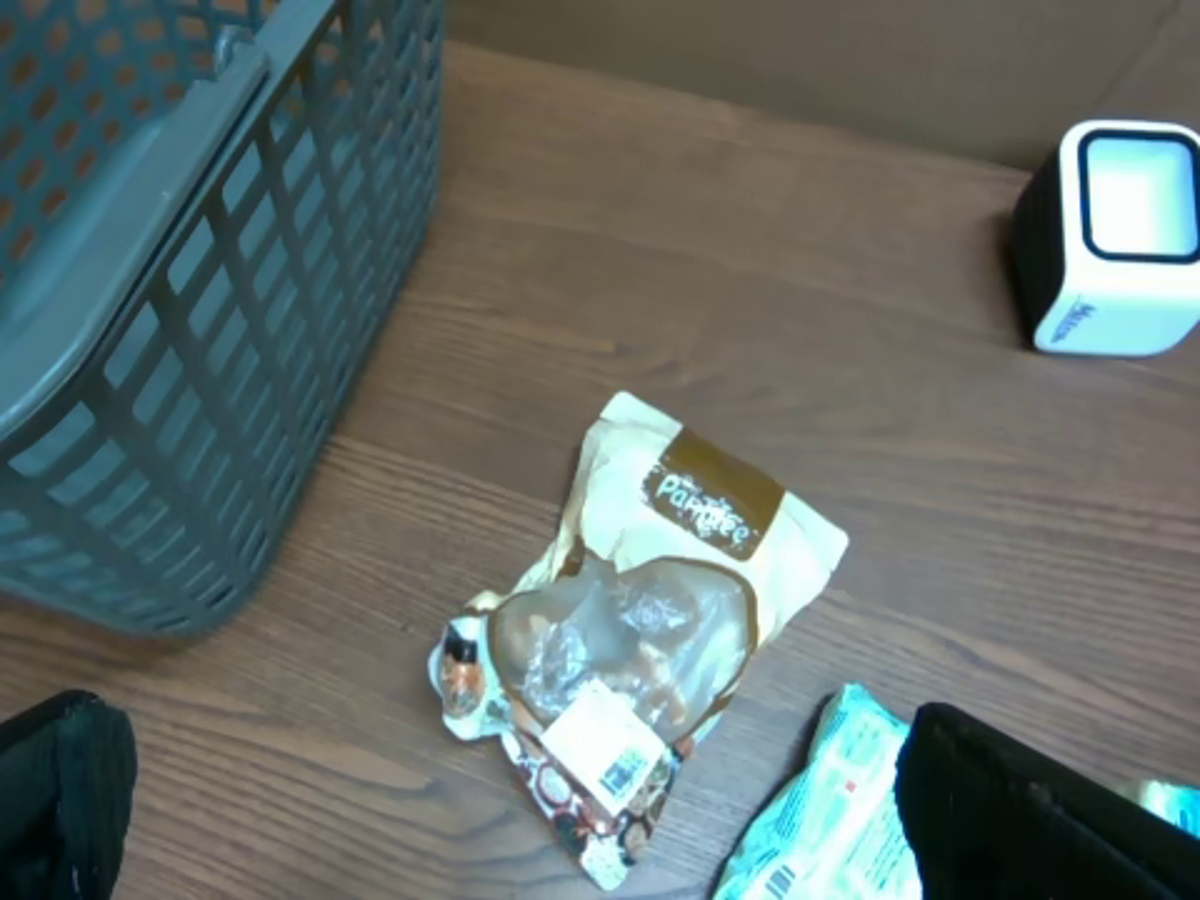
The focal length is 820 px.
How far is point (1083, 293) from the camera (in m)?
0.474
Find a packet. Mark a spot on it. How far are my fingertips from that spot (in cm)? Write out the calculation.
Where the fingertips would meet: pixel (500, 739), depth ≈ 9.5 cm
Packet: pixel (586, 666), depth ≈ 38.8 cm
Ahead = object depth − fingertip depth = 38.8 − 9.5 = 29.3 cm
Right of the fingertips ≈ 3.8 cm
Down from the fingertips ≈ 6.9 cm
Distance = √(ahead² + right² + down²) = √(29.3² + 3.8² + 6.9²) = 30.3 cm
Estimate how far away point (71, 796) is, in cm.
8.7
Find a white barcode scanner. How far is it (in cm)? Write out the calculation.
Position in the image: (1113, 223)
Opposite edges: (1106, 120), (1123, 357)
Span in the image = √((1123 − 1106)² + (357 − 120)²) = 238 px
Real span ≈ 14.4 cm
Depth = focal length × real span / span in the image = 820 × 14.4 / 238 = 49.6 cm
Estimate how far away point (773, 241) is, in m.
0.564
